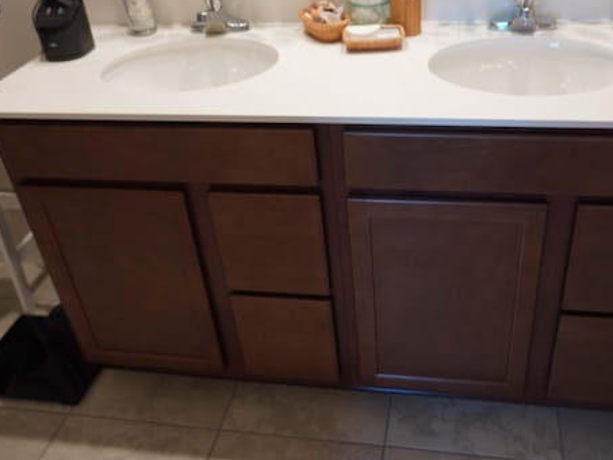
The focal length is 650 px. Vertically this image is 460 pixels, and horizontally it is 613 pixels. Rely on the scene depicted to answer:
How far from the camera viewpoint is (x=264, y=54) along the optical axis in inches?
58.2

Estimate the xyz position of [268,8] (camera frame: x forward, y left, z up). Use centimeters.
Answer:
(154, 9, 53)

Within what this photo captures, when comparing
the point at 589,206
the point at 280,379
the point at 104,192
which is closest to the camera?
the point at 589,206

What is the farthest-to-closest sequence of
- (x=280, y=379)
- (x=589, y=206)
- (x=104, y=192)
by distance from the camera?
(x=280, y=379) → (x=104, y=192) → (x=589, y=206)

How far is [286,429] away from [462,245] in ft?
2.17

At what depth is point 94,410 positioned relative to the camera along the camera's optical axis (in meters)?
1.68

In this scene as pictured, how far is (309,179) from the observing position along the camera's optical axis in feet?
3.98

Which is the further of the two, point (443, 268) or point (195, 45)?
point (195, 45)

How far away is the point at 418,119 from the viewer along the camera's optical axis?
42.6 inches

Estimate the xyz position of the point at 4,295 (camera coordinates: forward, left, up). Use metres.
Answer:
(2.09, 0.93, -0.20)

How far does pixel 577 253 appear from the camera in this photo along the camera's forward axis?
118cm

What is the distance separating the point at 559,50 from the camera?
134 centimetres

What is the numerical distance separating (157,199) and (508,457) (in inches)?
37.3

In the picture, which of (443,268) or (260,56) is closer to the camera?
(443,268)

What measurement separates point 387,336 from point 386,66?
22.5 inches

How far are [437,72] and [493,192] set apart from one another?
1.12 feet

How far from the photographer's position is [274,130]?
45.8 inches

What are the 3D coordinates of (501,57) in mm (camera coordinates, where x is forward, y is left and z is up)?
(1382, -426, 377)

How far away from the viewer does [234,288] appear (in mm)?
1418

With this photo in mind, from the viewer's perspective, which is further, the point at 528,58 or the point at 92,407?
the point at 92,407

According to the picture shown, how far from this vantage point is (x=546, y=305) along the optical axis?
1.27 meters

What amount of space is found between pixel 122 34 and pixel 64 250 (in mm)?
536

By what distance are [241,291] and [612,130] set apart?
2.65ft
